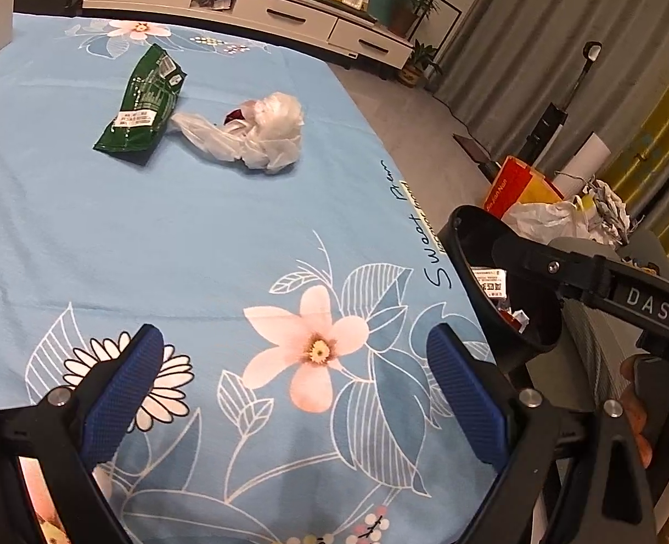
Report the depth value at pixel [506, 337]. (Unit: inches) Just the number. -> 12.3
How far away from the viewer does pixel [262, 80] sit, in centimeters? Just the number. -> 40.3
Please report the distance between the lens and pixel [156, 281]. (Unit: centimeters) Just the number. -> 19.0
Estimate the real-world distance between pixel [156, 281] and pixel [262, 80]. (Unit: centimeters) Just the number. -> 34.5
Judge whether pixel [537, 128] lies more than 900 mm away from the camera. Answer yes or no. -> Yes.
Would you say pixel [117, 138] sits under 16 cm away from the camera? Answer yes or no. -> No.
